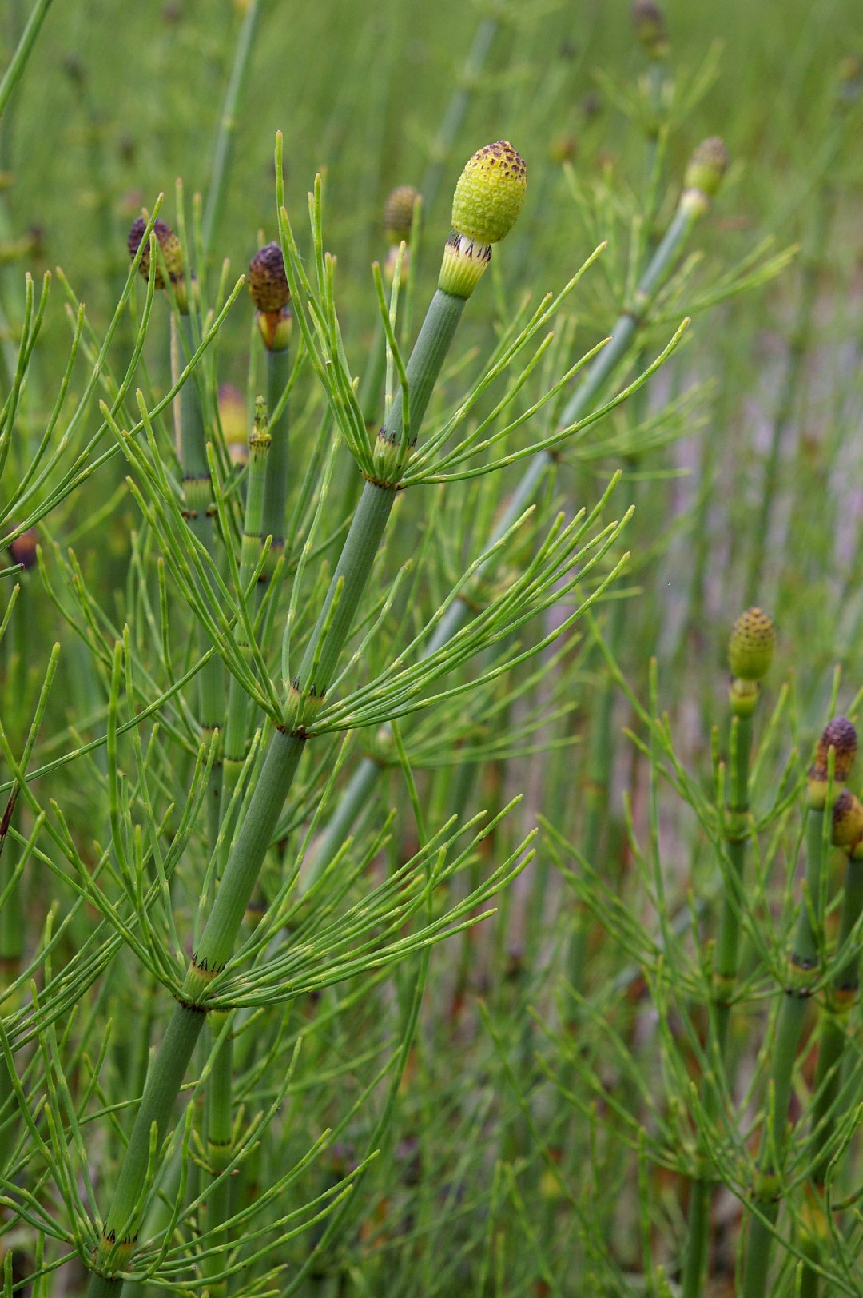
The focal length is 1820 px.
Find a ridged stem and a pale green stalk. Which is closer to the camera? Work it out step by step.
Ridged stem: at (532, 483), depth ≈ 36.6 cm
Pale green stalk: at (268, 804), depth ≈ 26.3 cm
Depths: 26.3 < 36.6
Closer: pale green stalk
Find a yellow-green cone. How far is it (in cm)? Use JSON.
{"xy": [482, 214], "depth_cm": 24.8}
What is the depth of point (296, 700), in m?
0.261
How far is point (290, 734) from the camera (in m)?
0.263
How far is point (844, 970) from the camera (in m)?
0.328
